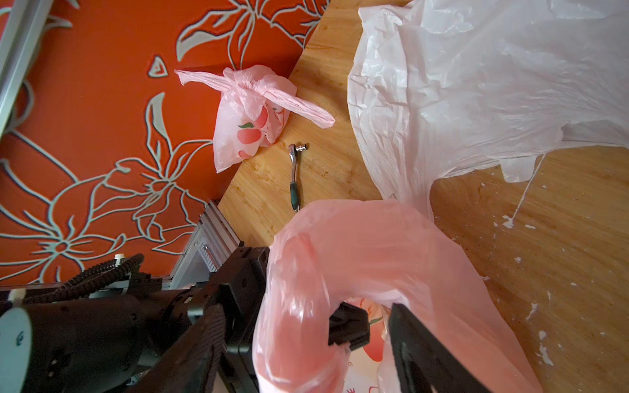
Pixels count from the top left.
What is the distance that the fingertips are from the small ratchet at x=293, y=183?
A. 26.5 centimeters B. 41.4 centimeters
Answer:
B
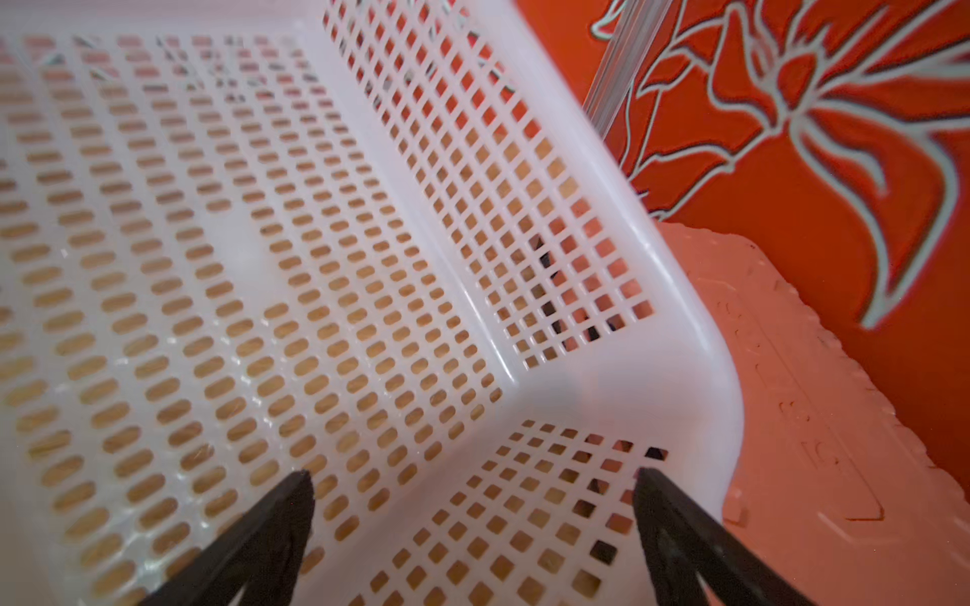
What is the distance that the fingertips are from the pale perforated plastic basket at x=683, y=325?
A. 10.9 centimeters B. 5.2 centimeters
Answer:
A
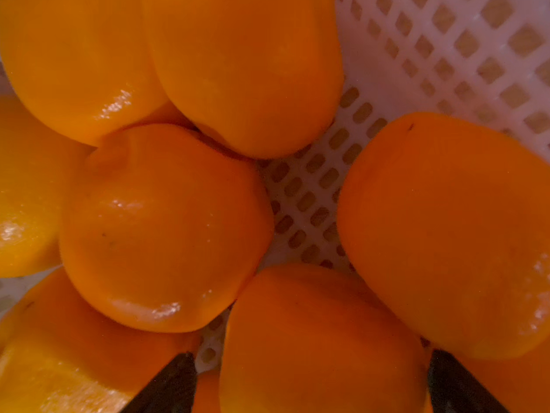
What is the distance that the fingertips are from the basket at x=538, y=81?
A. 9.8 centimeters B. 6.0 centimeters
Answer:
A
